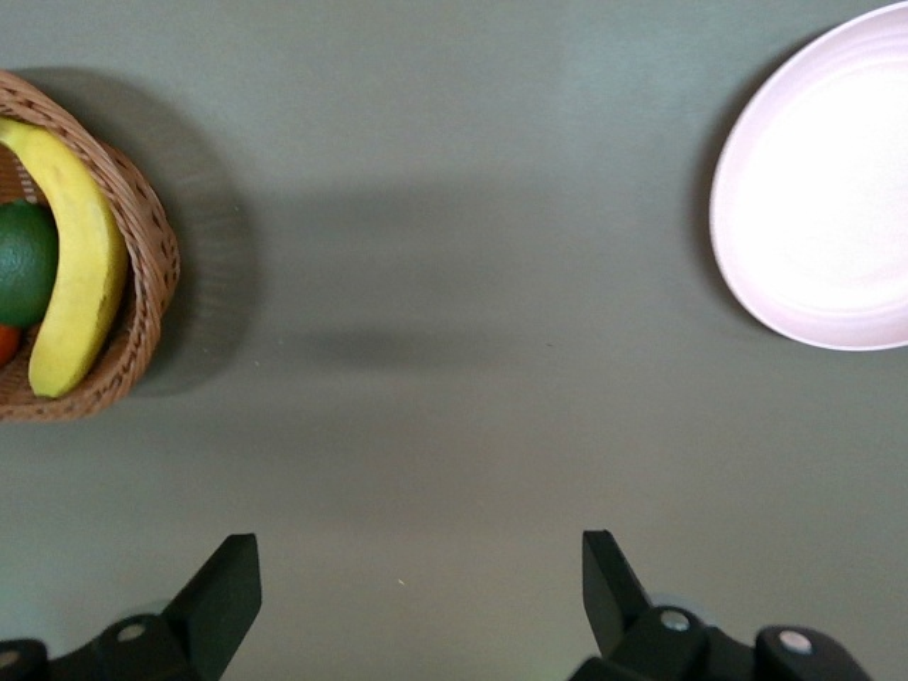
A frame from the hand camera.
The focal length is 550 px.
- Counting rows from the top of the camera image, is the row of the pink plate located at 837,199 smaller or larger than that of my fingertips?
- The row number is smaller for the pink plate located at 837,199.
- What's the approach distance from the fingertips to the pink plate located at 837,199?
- The pink plate located at 837,199: 18.8 centimetres.
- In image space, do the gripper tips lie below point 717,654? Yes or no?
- No.
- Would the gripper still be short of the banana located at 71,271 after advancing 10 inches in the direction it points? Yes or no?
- No.
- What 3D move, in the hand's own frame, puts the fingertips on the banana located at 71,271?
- Measured from the fingertips in the gripper frame, the banana located at 71,271 lies 24.7 centimetres to the left, 8.4 centimetres up and 21.6 centimetres forward.
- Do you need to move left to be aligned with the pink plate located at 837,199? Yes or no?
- No.
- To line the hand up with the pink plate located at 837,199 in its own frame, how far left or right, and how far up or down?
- It's 24.9 centimetres to the right and 12.8 centimetres up in the gripper's frame.
